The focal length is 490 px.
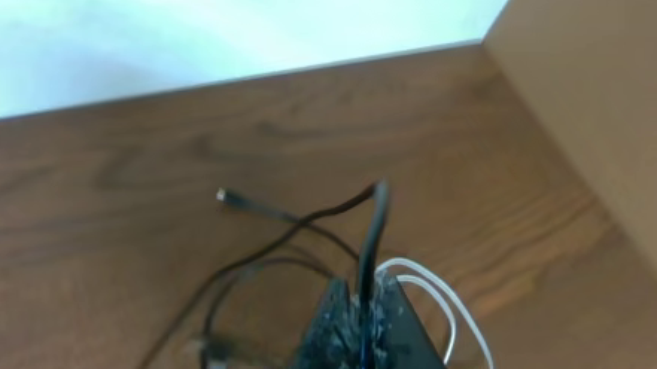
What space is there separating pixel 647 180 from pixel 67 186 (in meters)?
0.603

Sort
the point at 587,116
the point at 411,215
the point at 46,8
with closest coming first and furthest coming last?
the point at 46,8, the point at 411,215, the point at 587,116

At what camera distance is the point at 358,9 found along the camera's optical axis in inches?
21.09

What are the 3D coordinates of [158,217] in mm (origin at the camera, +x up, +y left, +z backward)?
(-31, 157, -462)

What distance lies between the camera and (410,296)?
18.99 inches

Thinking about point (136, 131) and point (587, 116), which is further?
point (587, 116)

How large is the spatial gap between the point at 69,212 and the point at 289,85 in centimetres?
27.2

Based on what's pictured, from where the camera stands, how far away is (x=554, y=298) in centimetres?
51.9

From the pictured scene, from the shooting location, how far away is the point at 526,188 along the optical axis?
0.591 m

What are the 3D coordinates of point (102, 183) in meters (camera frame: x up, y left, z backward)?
(0.001, 0.211, -0.465)

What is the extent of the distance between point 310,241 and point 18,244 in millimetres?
252

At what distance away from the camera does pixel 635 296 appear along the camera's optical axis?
1.789 feet

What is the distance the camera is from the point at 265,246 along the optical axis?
0.474m

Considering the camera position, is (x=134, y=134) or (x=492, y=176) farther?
(x=492, y=176)

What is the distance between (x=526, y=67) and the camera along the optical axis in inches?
25.13

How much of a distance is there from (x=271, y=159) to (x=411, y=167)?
0.165 m

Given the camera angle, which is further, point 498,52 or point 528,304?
point 498,52

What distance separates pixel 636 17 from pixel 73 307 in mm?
602

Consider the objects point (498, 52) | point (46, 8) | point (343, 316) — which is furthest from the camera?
point (498, 52)

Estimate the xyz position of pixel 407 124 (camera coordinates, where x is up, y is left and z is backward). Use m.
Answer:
(0.076, -0.100, -0.600)

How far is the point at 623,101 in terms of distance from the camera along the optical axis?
522 millimetres

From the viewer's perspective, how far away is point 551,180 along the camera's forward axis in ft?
1.998

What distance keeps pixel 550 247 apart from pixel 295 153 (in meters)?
0.314
